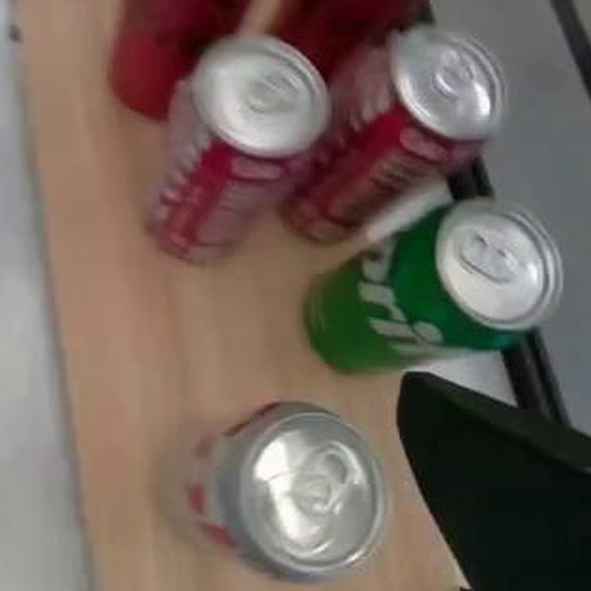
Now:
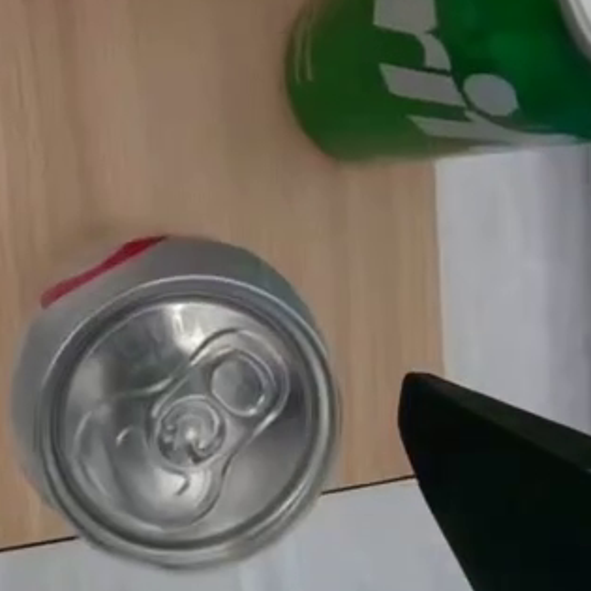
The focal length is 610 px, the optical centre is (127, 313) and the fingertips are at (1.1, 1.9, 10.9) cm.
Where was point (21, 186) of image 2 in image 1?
[145, 399]
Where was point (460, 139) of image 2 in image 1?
[416, 355]
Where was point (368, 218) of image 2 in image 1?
[368, 407]
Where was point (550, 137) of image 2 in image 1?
[460, 350]
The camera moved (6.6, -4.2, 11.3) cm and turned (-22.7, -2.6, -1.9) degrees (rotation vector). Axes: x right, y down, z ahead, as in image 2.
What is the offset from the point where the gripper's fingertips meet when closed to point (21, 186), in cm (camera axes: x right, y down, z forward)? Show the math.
Match in image 1: (145, 399)
Lens distortion: small
With the camera's turn undone = (145, 399) rotated by (22.7, 2.6, 1.9) degrees = (175, 154)
Parallax in x = 175 - 21 = 154 px
Pixels from centre = 175 - 127 = 48 px
Depth = (focal length * move right - pixels from centre * move ahead) / parallax = (610 * 6.6 - 48 * 11.3) / 154 = (4026 - 542.4) / 154 = 3483.6 / 154 = 22.6 cm
Right of the camera = (x - centre x) * depth / focal length = (21 - 127) * 22.6 / 610 = -3.9 cm
Down from the camera = (y - centre y) * depth / focal length = (186 - 313) * 22.6 / 610 = -4.7 cm
From the fingertips = (right, down, depth) - fingertips = (-3.9, -4.7, 22.6) - (1.1, 1.9, 10.9) = (-5.0, -6.6, 11.7) cm
If I closed now, would that point be between the fingertips? no
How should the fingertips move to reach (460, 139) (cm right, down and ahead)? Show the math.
Match in image 1: (416, 355)
Lens distortion: small, but the point shifts too little to triangulate reliably
Depth by eye ≈ 15.9 cm
Right of the camera = (x - centre x) * depth / focal length = (460 - 127) * 15.9 / 610 = 8.7 cm
Down from the camera = (y - centre y) * depth / focal length = (139 - 313) * 15.9 / 610 = -4.5 cm
From the fingertips = (right, down, depth) - fingertips = (8.7, -4.5, 15.9) - (1.1, 1.9, 10.9) = (7.6, -6.4, 5.0) cm
If I closed now, would that point be between the fingertips? no
